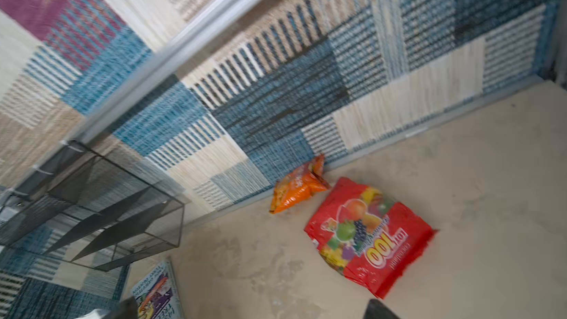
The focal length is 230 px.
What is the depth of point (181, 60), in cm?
34.9
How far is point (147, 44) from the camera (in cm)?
38.2
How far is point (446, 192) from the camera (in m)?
0.39
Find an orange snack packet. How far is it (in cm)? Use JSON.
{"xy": [303, 182], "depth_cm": 49.7}
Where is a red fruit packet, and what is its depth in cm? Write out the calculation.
Position in the image: (369, 236)
Edge pixels: (340, 272), (392, 200)
Span in the image = √((392 − 340)² + (272 − 200)²) = 89 px
True span ≈ 14.1 cm
Depth = focal length × true span / span in the image = 230 × 14.1 / 89 = 36.4 cm
